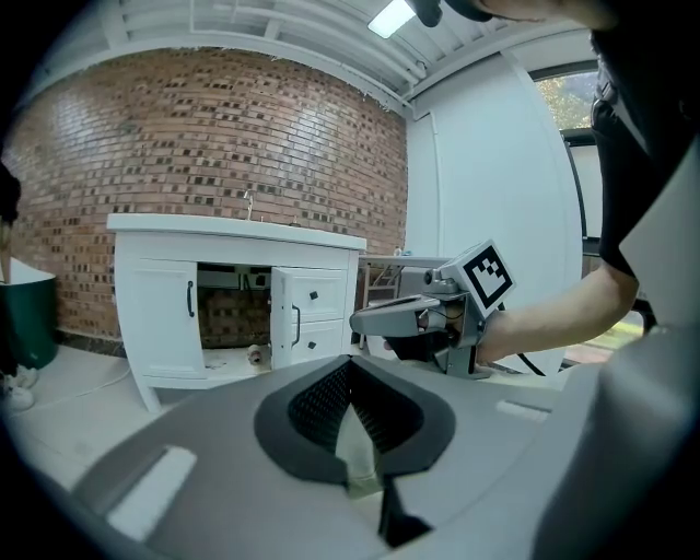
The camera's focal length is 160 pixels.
Prompt: How far is the surface at column 220, row 301 from me, looking through this camera in centimetres?
Response: 83.4 centimeters

Prompt: Compute the norm of the vector from the surface at column 483, row 298 to the surface at column 223, row 147. (in centimetres)
Response: 138.5 centimeters

Prompt: From the surface at column 328, row 184, how far is the surface at column 408, row 168 in centimetres?
Response: 98.5 centimeters

Prompt: need distance the surface at column 311, row 311 to the surface at column 220, row 301
(in centimetres)
Response: 64.2 centimeters

